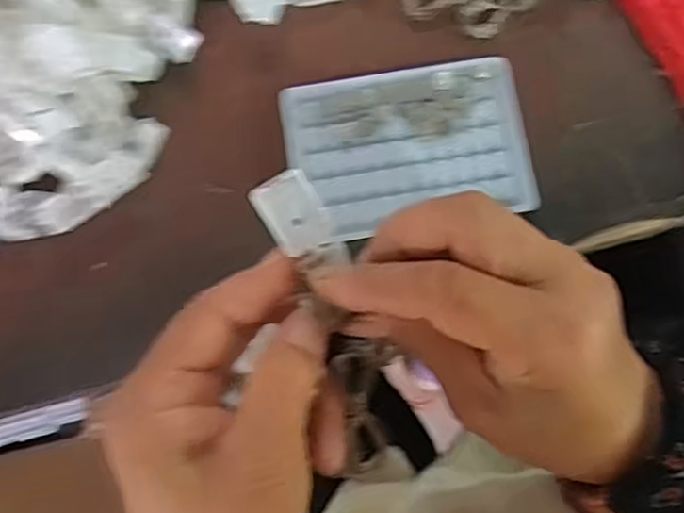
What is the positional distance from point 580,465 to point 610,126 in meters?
0.229

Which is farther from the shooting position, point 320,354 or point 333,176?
point 333,176

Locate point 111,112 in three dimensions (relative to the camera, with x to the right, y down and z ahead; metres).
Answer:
(-0.128, -0.081, 0.389)

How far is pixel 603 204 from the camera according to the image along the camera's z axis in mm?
376

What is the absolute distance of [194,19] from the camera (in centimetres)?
40.5

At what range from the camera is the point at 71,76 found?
0.374 m

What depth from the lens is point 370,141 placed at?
38.6cm

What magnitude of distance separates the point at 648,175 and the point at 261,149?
227mm

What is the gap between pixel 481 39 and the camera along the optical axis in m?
0.400

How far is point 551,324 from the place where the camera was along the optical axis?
203 millimetres

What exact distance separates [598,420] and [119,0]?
0.324 meters

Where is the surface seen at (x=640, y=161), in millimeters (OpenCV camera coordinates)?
(173, -55, 379)

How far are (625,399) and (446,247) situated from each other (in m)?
0.079

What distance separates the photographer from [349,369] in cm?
27.8

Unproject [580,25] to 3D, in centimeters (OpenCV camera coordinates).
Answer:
(14.5, -14.0, 39.5)

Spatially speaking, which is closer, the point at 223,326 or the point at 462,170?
the point at 223,326

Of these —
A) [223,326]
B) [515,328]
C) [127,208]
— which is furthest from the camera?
[127,208]

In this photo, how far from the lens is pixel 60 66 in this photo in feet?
1.212

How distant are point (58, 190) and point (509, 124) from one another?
0.254 m

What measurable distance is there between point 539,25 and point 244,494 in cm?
31.8

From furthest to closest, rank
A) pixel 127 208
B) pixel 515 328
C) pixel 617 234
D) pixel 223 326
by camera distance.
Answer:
pixel 127 208
pixel 617 234
pixel 223 326
pixel 515 328

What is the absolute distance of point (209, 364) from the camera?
233mm

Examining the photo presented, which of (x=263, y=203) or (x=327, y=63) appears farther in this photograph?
(x=327, y=63)
